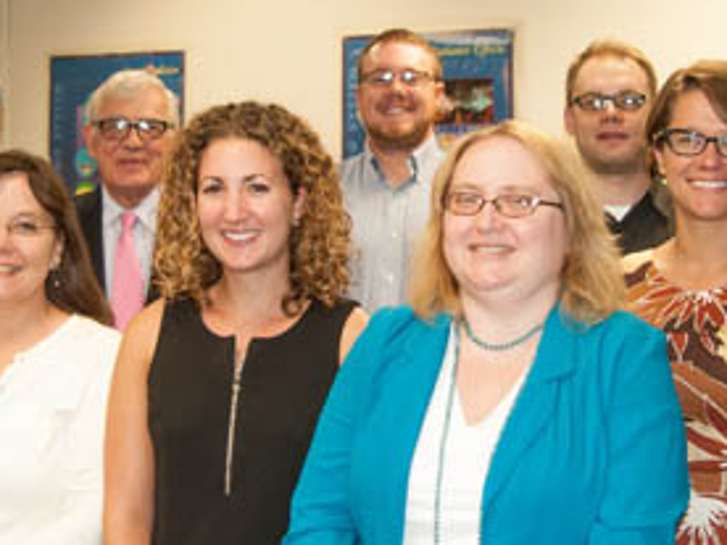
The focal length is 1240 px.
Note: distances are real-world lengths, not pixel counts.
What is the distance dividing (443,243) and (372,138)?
1.75m

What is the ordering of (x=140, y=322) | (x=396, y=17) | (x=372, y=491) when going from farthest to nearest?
1. (x=396, y=17)
2. (x=140, y=322)
3. (x=372, y=491)

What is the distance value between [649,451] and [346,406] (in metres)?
0.45

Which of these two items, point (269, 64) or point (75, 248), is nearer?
point (75, 248)

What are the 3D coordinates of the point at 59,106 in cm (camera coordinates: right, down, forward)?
(-141, -77, 582)

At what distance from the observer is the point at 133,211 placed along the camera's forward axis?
3.52 metres

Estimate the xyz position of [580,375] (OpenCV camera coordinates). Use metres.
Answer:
(0.31, 0.15, 1.75)

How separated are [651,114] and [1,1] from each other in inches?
175

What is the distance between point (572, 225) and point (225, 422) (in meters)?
0.67

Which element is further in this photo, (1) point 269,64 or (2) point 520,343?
(1) point 269,64

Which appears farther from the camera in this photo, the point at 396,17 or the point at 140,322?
the point at 396,17

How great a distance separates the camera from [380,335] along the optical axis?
1.88 m

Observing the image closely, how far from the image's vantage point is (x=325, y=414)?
1.87 metres

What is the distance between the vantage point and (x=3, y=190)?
2.37 metres

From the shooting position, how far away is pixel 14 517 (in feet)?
7.24

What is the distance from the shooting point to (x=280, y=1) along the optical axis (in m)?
5.38

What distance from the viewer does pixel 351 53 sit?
17.2ft

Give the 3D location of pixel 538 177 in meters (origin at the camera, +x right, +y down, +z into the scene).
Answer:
(0.26, -0.14, 1.81)

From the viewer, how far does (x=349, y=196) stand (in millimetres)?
3621

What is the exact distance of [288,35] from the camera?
5.36 metres

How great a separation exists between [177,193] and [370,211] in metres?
1.38

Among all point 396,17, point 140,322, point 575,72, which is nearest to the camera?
point 140,322

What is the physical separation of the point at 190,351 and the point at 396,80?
1564 mm
